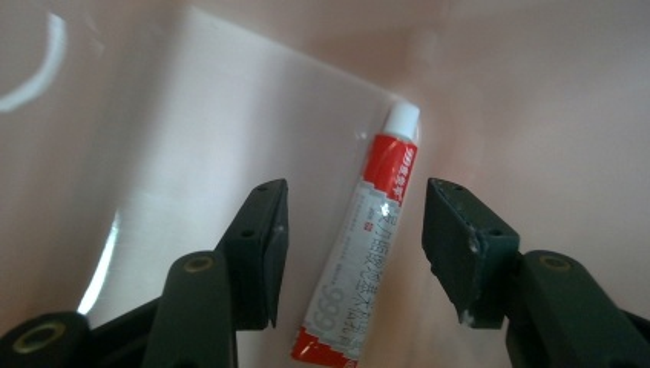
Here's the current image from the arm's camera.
**Question:** Which of these is closer to the viewer: point (29, 62) or point (227, 246)?
**Answer:** Point (227, 246)

**Question:** Depth-wise, point (295, 154) or point (123, 152): which comes first?
**Answer:** Point (123, 152)

**Question:** If I'm looking through this camera, how far away is point (203, 46)?
**Answer:** 144 millimetres

**Question:** Distance, point (295, 154) to point (203, 46)?
**Answer:** 61 millimetres

